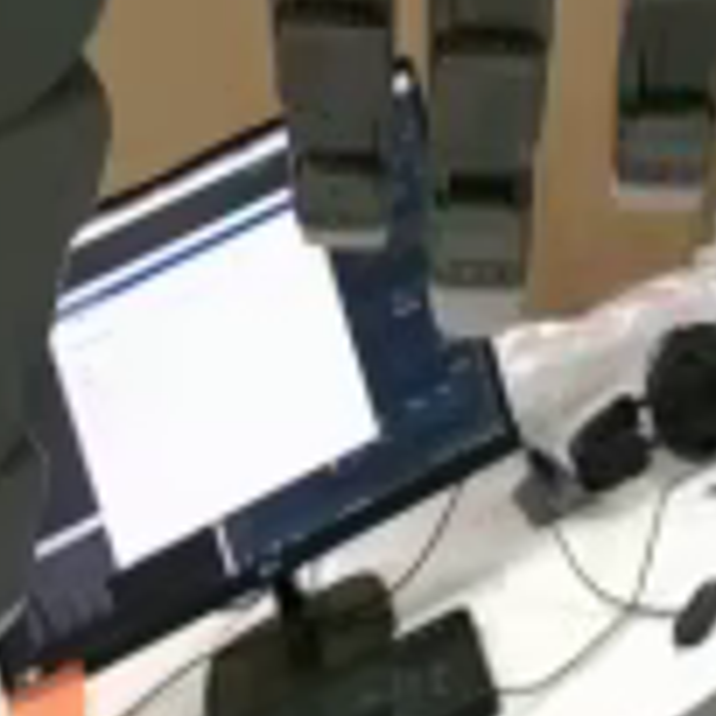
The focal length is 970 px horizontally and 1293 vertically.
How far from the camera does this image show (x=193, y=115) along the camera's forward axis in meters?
2.636

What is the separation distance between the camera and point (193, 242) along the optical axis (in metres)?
0.986

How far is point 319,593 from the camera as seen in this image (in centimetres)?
108.6

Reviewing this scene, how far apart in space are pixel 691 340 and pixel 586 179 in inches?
68.94

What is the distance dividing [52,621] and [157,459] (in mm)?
158

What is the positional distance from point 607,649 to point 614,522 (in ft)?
0.663

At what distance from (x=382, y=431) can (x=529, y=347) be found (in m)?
0.192

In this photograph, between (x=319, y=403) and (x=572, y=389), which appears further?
(x=572, y=389)

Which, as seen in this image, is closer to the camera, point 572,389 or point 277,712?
point 277,712

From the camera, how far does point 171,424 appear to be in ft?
3.226

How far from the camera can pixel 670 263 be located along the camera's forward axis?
2769mm

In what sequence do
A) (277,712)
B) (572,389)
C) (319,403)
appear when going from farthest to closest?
(572,389) > (319,403) > (277,712)

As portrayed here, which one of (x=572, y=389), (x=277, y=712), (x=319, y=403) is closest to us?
(x=277, y=712)

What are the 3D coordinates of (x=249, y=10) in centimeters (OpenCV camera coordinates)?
(-28.2, -69.3, 263.2)

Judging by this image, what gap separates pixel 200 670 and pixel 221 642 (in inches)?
1.63

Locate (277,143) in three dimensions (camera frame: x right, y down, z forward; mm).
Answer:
(-78, -161, 987)

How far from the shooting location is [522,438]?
1093 mm

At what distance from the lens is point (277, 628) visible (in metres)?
1.060

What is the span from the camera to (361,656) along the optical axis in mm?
924

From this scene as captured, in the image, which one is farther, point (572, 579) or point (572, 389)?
point (572, 389)

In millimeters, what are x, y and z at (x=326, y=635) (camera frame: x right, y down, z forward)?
(-31, 216, 992)

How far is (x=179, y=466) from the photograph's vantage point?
98.3 cm

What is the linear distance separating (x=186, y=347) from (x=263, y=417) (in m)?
0.092
